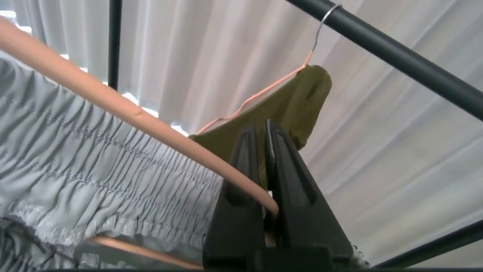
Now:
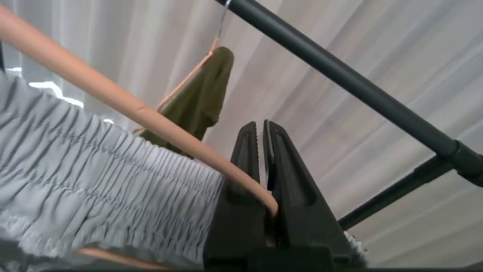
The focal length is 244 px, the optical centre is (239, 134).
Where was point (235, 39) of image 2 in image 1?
[304, 51]
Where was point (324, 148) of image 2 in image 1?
[395, 164]
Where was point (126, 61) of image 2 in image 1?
[198, 73]
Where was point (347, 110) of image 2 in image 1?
[426, 124]
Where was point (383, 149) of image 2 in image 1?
[470, 170]
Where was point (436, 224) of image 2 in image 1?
out of view
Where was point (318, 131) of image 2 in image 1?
[389, 146]
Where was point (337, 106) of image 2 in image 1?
[414, 120]
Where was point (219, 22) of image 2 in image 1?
[288, 35]
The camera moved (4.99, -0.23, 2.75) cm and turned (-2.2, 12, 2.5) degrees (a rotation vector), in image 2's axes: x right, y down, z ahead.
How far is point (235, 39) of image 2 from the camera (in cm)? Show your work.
In image 1: (304, 51)
Lens distortion: small
Corrected for the turn = (304, 51) rotated by (2.2, -12, -2.5) degrees = (248, 42)
Parallax in x = 248 − 235 = 13 px
Pixels from centre = 248 − 239 = 9 px
Depth = (focal length × move right − pixels from centre × move ahead) ÷ parallax = (244 × 4.99 − 9 × 2.75) ÷ 13 = (1217.56 − 24.75) ÷ 13 = 1192.81 ÷ 13 = 91.8 cm
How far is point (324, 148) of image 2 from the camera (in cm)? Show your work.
In image 1: (395, 164)
Lens distortion: small
Corrected for the turn = (395, 164) rotated by (2.2, -12, -2.5) degrees = (331, 147)
Parallax in x = 331 − 324 = 7 px, too small to triangulate
Estimated depth ≈ 107.6 cm
